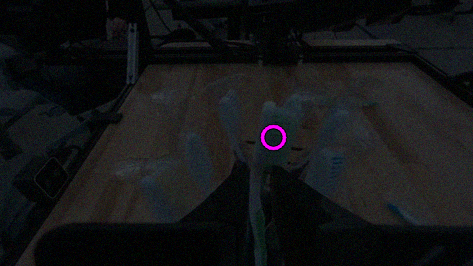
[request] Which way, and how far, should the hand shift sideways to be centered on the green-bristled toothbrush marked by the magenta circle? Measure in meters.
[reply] 0.007m to the right
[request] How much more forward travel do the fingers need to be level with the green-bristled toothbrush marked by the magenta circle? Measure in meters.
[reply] 0.012m
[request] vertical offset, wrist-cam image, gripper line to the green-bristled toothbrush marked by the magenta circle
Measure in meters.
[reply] 0.014m up
